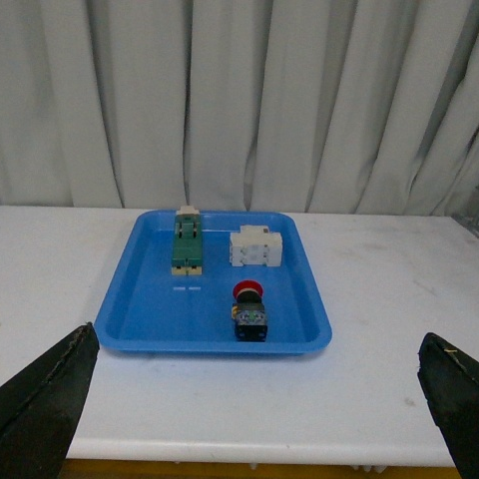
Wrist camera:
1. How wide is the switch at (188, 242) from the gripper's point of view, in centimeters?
My estimate is 4.3 centimeters.
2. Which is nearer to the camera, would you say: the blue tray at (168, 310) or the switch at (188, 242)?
It looks like the blue tray is nearer.
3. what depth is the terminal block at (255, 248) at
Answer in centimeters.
58.3 centimeters.
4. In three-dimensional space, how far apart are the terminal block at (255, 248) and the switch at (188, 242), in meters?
~0.101 meters
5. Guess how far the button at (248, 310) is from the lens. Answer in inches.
Looks like 18.1 inches.
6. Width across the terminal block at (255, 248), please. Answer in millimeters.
That'd be about 75 millimeters.
